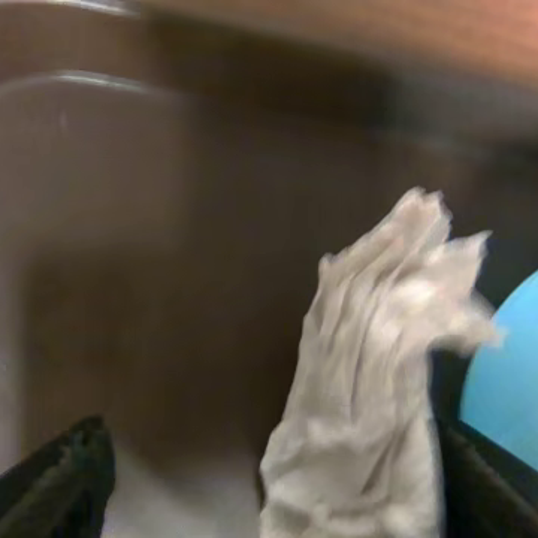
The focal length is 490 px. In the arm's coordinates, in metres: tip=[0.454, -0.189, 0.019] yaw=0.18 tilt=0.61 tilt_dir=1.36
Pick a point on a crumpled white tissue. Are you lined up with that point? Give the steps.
Crumpled white tissue: pixel (371, 372)
Spot straight below the gripper: (258, 441)
Error right in the picture ≈ 0.013 m
Error up in the picture ≈ 0.015 m
Picture right, in the arm's axes = (cos(yaw), sin(yaw)) = (cos(0.18), sin(0.18)) = (0.984, 0.179)
Picture up, in the arm's axes = (-sin(yaw), cos(yaw)) = (-0.179, 0.984)
Move = error right · picture right + error up · picture up = 0.013 · (0.984, 0.179) + 0.015 · (-0.179, 0.984) = (0.010, 0.017) m
Goal = tip + move = (0.454, -0.189) + (0.010, 0.017) = (0.464, -0.172) m
Distance to move = √(0.010² + 0.017²) = 0.01972 m
Lined up (within 0.02 m)? 0.01972 < 0.02, so yes
